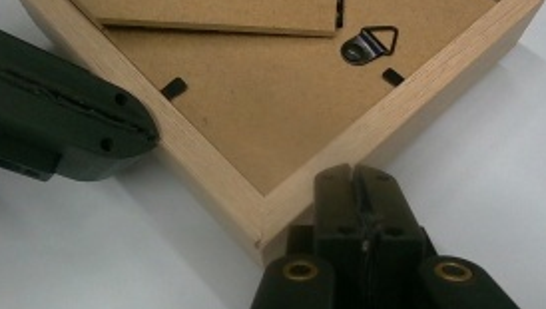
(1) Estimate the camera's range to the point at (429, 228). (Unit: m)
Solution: The depth of the point at (429, 228) is 0.127m.
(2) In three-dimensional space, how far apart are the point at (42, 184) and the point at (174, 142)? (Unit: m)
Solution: Between the point at (42, 184) and the point at (174, 142), the distance is 0.063m.
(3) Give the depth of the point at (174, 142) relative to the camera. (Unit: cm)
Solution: The camera is separated from the point at (174, 142) by 10.2cm.
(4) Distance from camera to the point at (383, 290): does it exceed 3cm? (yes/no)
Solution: yes
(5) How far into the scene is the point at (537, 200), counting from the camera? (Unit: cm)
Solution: Measured from the camera, the point at (537, 200) is 13.1cm away.
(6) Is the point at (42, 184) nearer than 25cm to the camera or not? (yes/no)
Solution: yes
